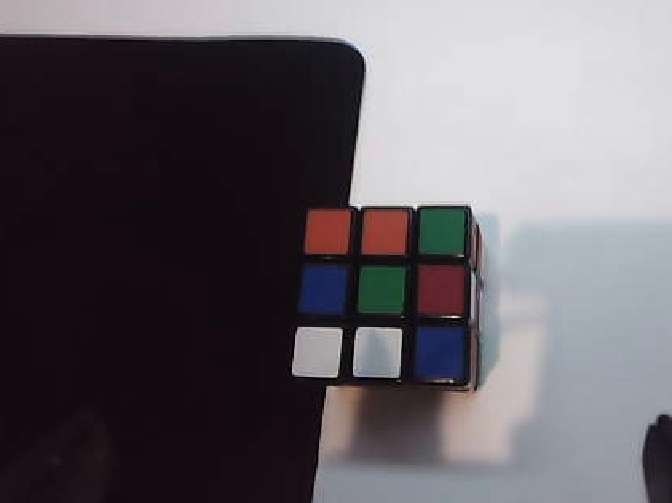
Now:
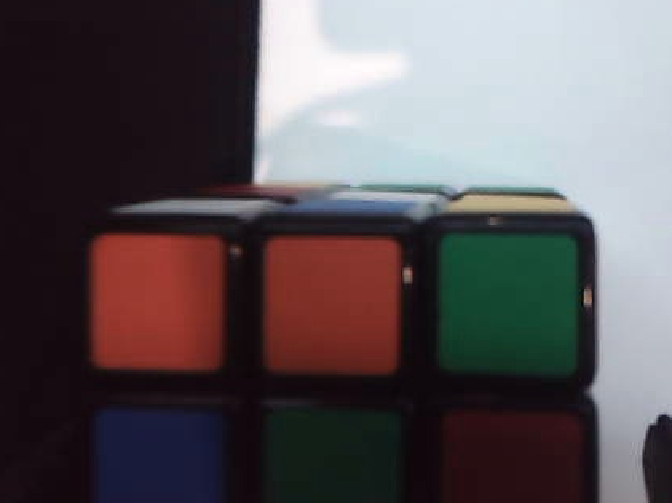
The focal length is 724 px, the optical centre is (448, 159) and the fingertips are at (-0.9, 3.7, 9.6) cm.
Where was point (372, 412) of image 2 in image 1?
[395, 267]
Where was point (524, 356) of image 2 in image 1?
[447, 249]
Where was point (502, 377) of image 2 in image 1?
[439, 255]
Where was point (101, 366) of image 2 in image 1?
[307, 252]
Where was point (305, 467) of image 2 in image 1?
[372, 286]
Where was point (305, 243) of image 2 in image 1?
[377, 211]
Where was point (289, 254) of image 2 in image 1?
[371, 215]
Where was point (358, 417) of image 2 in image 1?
[391, 269]
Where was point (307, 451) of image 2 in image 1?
[373, 281]
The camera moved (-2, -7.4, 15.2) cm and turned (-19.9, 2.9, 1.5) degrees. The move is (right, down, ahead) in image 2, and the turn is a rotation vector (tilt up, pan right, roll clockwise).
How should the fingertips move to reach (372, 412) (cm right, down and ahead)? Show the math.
Same point in image 1: (395, 267)
Lens distortion: small
Without the rotation = (395, 267) rotated by (19.9, -2.9, -1.5) degrees = (357, 15)
Parallax in y = 15 - 412 = -397 px
Pixels from centre = 15 - 159 = -144 px
Depth = (focal length × move down - pixels from centre × move ahead) / parallax = (724 × (-7.4) - (-144) × 15.2) / (-397) = (-5357.6 - (-2188.8)) / (-397) = -3168.8 / (-397) = 8.0 cm
Right of the camera = (x - centre x) × depth / focal length = (372 - 448) × 8.0 / 724 = -0.8 cm
Down from the camera = (y - centre y) × depth / focal length = (412 - 159) × 8.0 / 724 = 2.8 cm
Offset = (right, down, depth) - fingertips = (-0.8, 2.8, 8.0) - (-0.9, 3.7, 9.6) = (0.1, -0.9, -1.6) cm
If I closed now, would that point be between the fingertips? maybe
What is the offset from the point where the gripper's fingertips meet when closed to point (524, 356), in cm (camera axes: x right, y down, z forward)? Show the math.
Same point in image 1: (447, 249)
Lens distortion: small
Without the rotation = (447, 249) rotated by (19.9, -2.9, -1.5) degrees = (409, -5)
Parallax in y = -5 - 356 = -361 px
Pixels from centre = -5 - 159 = -164 px
Depth = (focal length × move down - pixels from centre × move ahead) / parallax = (724 × (-7.4) - (-164) × 15.2) / (-361) = (-5357.6 - (-2492.8)) / (-361) = -2864.8 / (-361) = 7.9 cm
Right of the camera = (x - centre x) × depth / focal length = (524 - 448) × 7.9 / 724 = 0.8 cm
Down from the camera = (y - centre y) × depth / focal length = (356 - 159) × 7.9 / 724 = 2.1 cm
Offset = (right, down, depth) - fingertips = (0.8, 2.1, 7.9) - (-0.9, 3.7, 9.6) = (1.7, -1.6, -1.7) cm
If I closed now, would that point be between the fingertips? no
